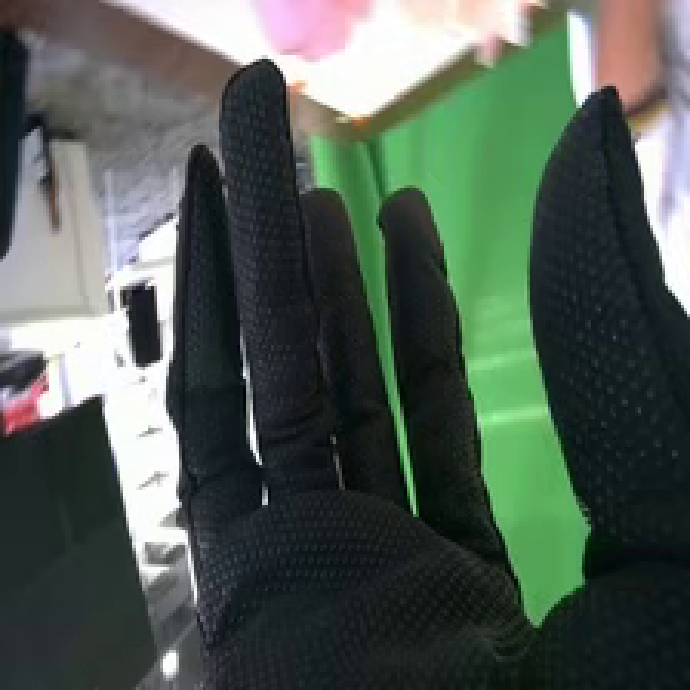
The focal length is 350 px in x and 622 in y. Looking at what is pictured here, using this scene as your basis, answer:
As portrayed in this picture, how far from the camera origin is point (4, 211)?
1.054 meters

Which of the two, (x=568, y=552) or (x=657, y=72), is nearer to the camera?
(x=657, y=72)

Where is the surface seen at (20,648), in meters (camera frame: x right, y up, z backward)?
(-0.554, -0.290, -0.586)

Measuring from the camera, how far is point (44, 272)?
1628 mm

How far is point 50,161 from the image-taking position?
5.534 feet

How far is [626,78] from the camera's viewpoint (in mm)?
522

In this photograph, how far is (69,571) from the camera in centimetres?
65.4

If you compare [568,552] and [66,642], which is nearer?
[66,642]

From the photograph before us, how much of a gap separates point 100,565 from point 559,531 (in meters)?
1.157

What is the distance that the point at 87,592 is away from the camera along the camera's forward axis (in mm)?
672

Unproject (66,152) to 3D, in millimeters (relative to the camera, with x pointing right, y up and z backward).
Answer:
(-1429, 542, -1746)

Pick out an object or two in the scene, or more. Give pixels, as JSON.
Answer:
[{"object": "green cloth", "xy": [500, 401]}]

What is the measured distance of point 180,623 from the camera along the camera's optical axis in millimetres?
3342

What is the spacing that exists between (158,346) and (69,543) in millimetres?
1885

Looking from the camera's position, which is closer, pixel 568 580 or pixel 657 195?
pixel 657 195

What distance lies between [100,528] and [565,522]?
3.851 feet

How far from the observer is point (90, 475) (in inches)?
27.76

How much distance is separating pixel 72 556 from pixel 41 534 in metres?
0.056
